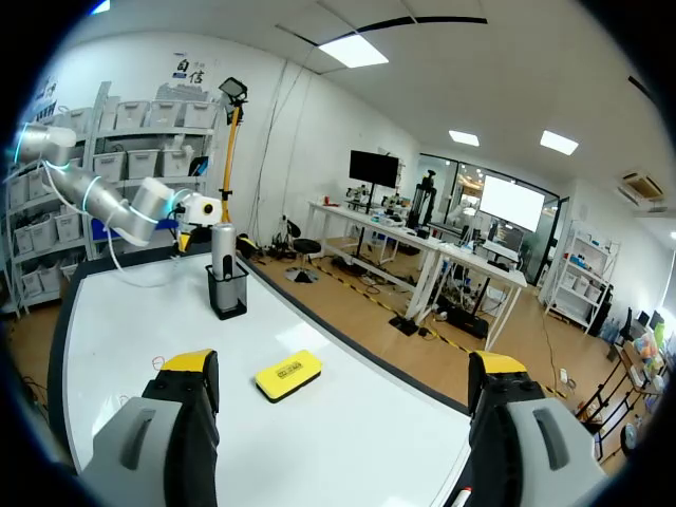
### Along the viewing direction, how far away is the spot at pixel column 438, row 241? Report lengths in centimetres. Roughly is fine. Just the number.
190

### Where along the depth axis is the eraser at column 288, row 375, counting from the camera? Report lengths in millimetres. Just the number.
299

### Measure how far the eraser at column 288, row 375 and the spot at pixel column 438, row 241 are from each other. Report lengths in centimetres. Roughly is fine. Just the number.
189

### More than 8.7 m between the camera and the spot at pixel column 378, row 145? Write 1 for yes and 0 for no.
0

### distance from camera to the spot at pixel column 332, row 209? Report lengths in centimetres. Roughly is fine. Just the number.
241

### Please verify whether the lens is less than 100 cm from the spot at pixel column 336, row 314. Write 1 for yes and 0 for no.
0

